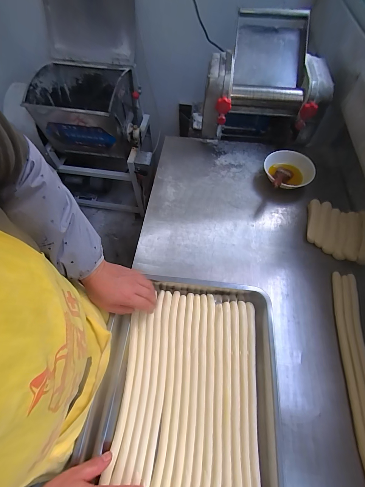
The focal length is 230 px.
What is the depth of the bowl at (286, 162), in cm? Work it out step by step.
Opposite edges: (263, 168), (315, 168)
True size ≈ 16.1 cm
Size in the image = 315 - 263 = 52 px
Depth = focal length × true size / size in the image = 230 × 16.1 / 52 = 71.2 cm
